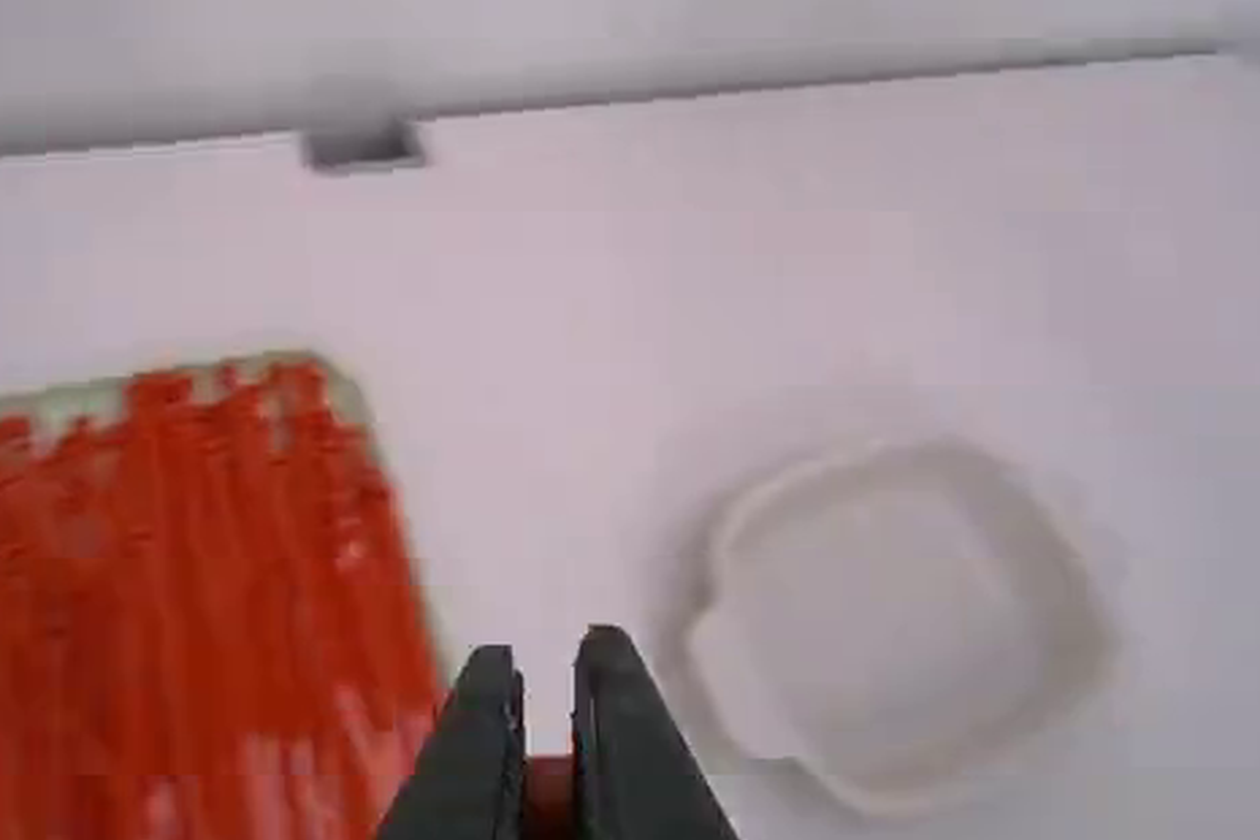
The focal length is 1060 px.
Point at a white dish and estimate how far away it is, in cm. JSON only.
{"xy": [890, 611], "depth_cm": 49.1}
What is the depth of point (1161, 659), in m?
0.524
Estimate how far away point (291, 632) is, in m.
0.398
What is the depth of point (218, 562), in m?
0.402
